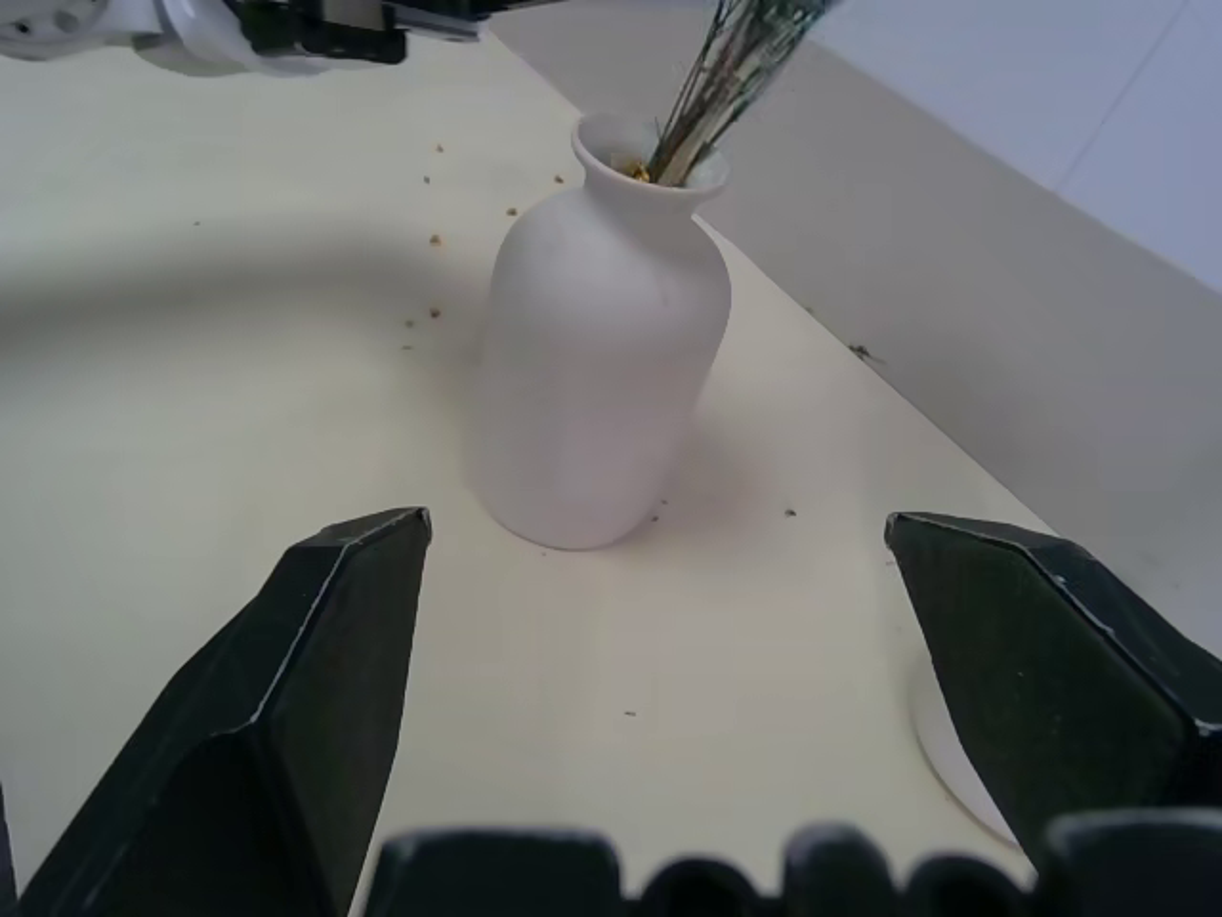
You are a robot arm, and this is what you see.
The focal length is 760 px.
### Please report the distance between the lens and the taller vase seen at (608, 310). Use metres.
That's 0.218 metres.

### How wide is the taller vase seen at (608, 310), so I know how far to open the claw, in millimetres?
About 74 millimetres.

